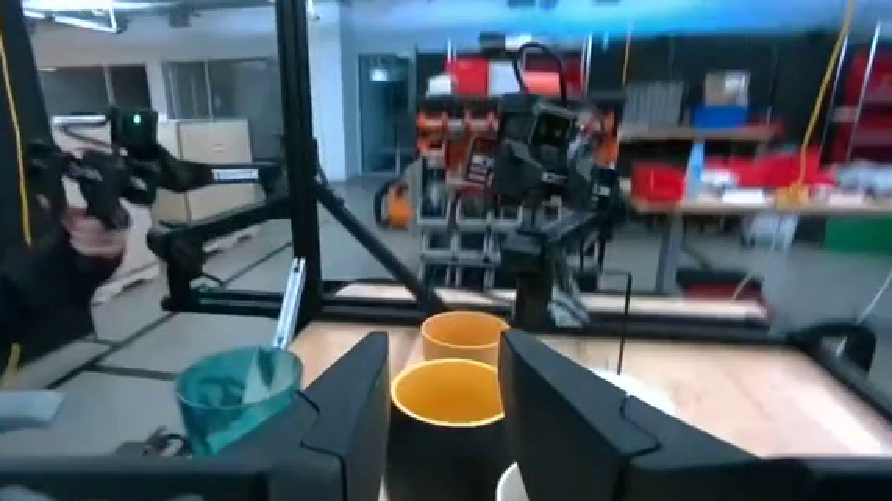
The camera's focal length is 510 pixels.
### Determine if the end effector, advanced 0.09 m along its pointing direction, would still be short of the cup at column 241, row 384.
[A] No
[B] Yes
[B]

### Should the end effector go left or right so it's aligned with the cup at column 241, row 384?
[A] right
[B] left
[B]

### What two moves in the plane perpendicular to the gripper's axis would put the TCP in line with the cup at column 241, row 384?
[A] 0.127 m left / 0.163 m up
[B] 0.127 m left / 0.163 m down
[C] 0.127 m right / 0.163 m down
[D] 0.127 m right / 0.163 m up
[B]

